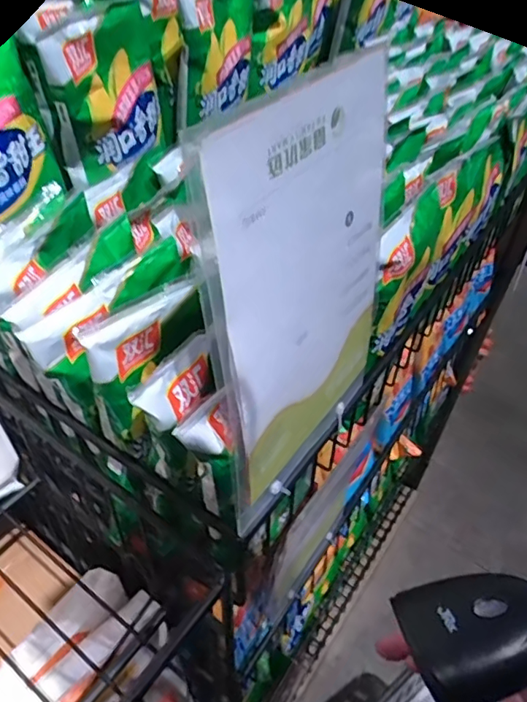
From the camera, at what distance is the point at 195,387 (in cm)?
28.3

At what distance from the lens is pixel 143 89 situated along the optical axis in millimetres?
413

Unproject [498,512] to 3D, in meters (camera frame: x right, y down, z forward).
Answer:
(0.704, 0.485, 1.627)

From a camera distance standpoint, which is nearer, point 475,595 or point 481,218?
point 475,595

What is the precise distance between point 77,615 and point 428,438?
38.86 inches

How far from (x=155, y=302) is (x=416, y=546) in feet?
4.59

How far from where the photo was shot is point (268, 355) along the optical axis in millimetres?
259

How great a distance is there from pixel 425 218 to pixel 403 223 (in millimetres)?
27

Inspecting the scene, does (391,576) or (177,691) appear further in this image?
(391,576)

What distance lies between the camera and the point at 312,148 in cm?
23.5

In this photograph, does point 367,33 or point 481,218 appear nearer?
point 481,218

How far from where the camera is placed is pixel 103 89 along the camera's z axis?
1.257 feet

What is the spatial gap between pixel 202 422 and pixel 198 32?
32.8 centimetres

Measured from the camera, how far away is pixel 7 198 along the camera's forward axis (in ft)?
1.22

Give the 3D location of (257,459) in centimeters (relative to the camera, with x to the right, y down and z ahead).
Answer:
(-0.3, 5.9, 29.3)

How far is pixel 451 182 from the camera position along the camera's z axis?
0.43 meters

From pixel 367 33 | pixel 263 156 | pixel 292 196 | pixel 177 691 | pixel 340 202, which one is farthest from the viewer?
pixel 367 33

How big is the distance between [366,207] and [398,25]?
1.803 ft

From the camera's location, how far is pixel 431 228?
0.39m

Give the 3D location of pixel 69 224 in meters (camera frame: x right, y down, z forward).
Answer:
(-0.132, -0.086, 0.369)

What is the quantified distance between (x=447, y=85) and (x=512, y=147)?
0.315 ft

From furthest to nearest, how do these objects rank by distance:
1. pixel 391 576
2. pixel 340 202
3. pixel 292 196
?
pixel 391 576 → pixel 340 202 → pixel 292 196

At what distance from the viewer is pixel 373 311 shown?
35.7 cm
